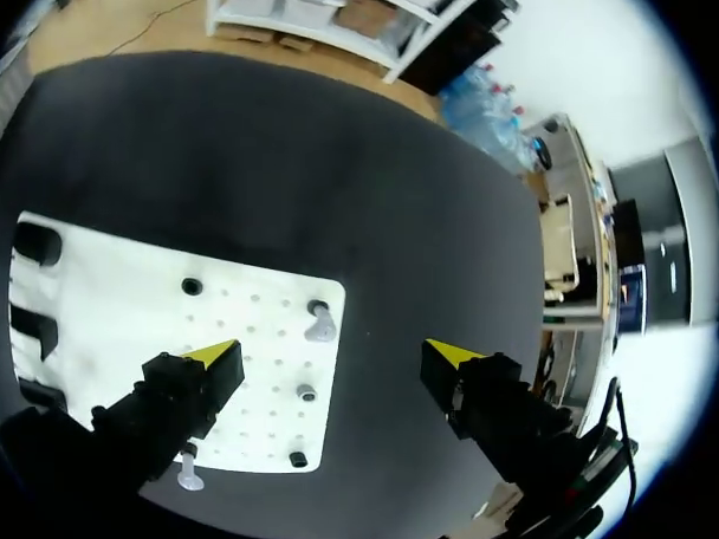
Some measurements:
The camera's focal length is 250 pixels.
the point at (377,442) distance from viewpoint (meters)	0.180
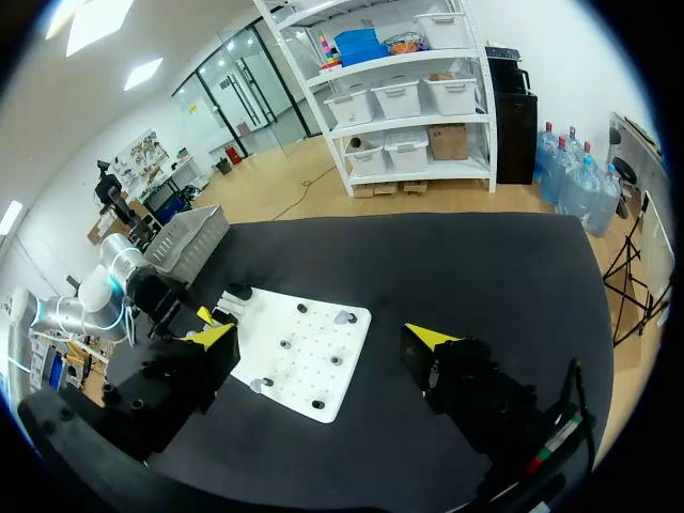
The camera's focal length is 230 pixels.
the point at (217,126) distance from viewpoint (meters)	3.551
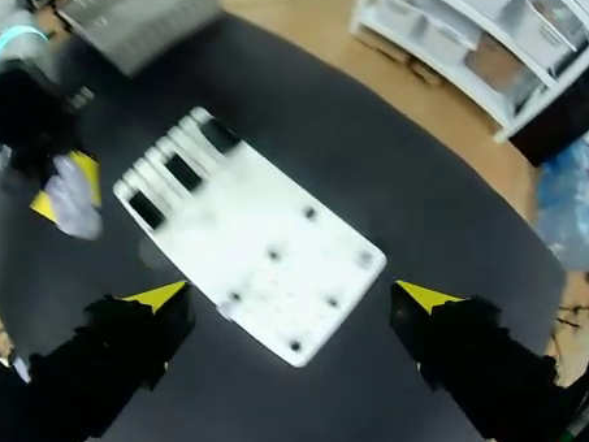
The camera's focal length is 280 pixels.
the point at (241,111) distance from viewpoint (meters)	0.333
